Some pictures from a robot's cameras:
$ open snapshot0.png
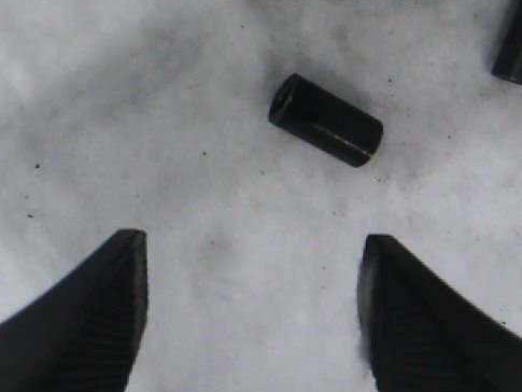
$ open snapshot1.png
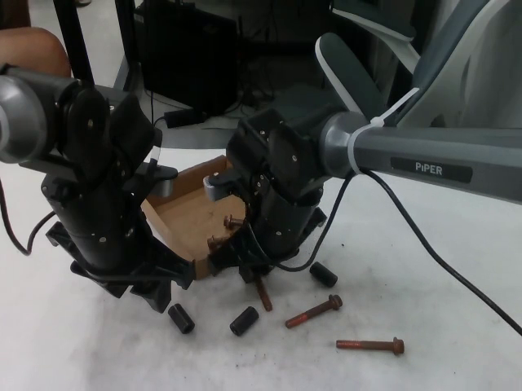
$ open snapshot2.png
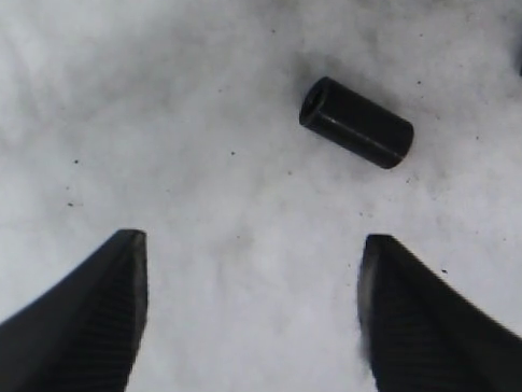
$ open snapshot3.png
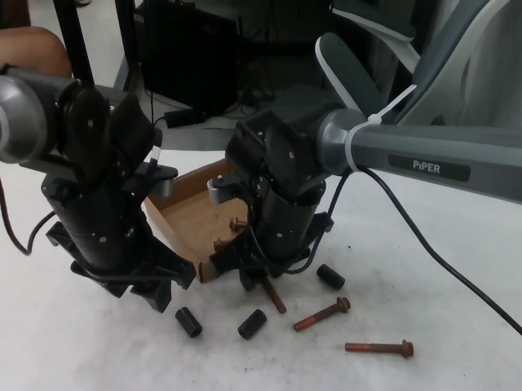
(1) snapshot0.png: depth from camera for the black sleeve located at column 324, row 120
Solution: Close to 16.0 cm.
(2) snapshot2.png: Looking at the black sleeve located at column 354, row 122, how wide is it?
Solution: Probably around 1.7 cm.
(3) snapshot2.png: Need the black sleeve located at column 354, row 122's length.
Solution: Roughly 3.6 cm.
